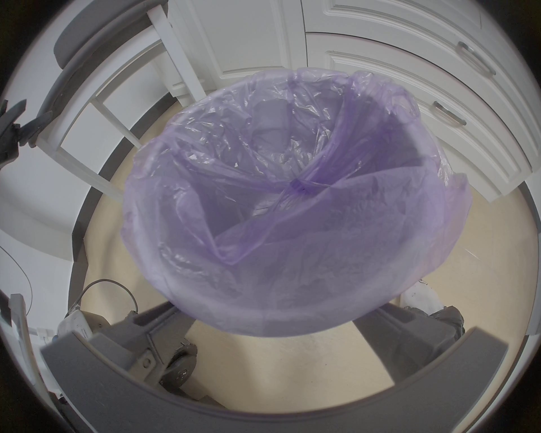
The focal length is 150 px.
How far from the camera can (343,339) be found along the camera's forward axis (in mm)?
209

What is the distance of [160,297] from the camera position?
0.995ft

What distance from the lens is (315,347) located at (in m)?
0.214

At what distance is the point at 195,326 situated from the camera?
0.264m

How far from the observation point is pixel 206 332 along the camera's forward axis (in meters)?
0.256

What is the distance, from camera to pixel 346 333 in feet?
0.698

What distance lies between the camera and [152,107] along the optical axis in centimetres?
65.7
